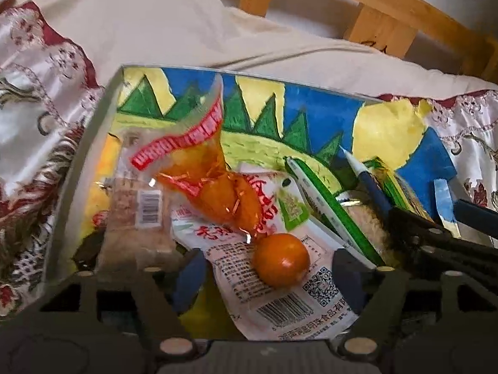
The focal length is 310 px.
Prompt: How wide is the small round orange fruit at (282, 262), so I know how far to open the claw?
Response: 0.034 m

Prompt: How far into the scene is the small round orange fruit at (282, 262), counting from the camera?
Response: 0.178 m

